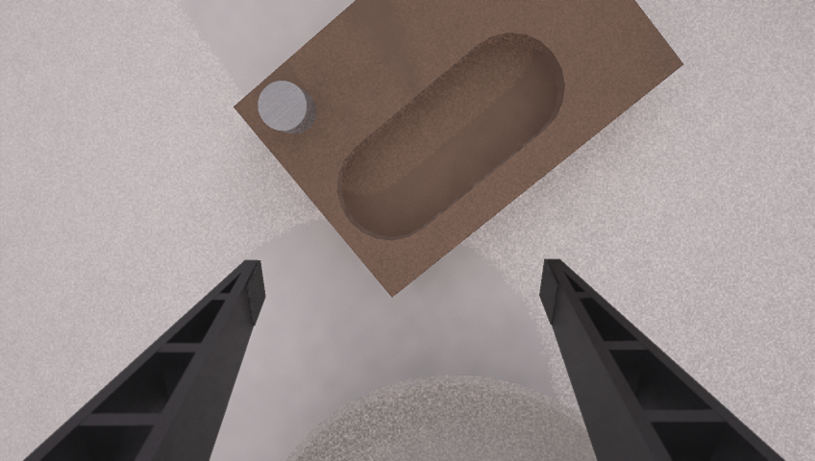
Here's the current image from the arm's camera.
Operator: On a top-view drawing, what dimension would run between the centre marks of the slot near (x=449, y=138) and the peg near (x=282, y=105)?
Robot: 60 mm
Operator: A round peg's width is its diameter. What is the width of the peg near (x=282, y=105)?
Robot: 17 mm
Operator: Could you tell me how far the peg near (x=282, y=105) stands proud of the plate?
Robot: 17 mm
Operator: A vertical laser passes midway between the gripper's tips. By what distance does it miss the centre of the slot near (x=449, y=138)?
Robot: 47 mm
